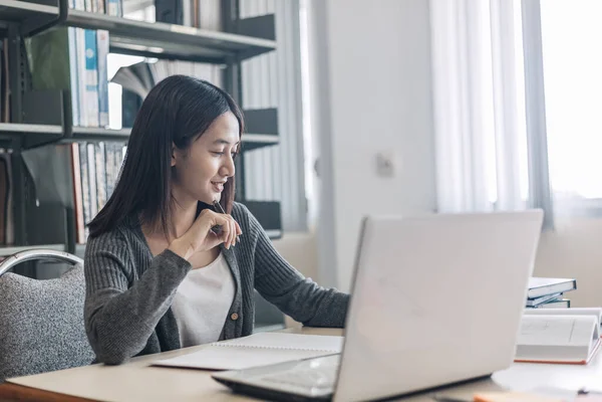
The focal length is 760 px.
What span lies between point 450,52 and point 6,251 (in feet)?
5.95

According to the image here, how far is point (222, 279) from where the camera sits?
1.55 meters

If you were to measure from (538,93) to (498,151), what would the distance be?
248 mm

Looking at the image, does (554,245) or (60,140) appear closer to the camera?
(60,140)

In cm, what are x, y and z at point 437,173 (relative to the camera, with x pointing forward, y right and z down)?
(305, 55, -11)

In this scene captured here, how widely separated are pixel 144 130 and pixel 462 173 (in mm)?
1728

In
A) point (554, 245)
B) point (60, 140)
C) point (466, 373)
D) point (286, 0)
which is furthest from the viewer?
point (286, 0)

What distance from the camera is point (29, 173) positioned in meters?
2.25

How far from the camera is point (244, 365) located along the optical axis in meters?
1.05

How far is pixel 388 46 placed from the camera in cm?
318

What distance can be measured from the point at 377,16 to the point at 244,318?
1.94 m

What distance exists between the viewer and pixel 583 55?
2578 millimetres

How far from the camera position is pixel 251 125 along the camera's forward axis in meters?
2.66

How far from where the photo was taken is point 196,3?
2.55 m

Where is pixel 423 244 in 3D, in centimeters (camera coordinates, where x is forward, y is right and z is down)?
(78, 13, 4)

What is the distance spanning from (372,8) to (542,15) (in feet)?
2.41

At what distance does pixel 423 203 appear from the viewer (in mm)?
3162

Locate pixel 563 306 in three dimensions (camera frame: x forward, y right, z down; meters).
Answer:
(1.46, 0.50, 0.20)

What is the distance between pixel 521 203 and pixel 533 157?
0.56 ft

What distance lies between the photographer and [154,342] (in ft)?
4.49

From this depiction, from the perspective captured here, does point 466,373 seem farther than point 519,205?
No

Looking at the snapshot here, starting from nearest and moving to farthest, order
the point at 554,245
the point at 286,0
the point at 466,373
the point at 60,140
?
1. the point at 466,373
2. the point at 60,140
3. the point at 554,245
4. the point at 286,0
